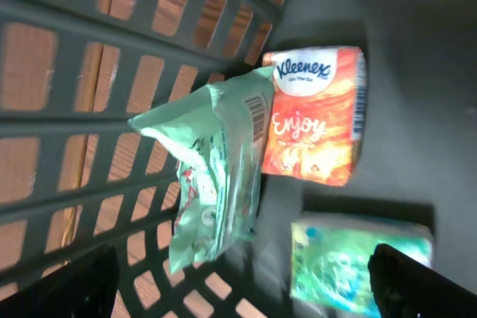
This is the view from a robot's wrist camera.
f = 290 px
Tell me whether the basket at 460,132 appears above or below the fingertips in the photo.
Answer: above
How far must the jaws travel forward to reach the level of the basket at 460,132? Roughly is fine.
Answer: 0.07 meters
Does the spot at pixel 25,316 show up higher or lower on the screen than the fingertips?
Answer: lower
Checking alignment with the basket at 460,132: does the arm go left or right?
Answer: right
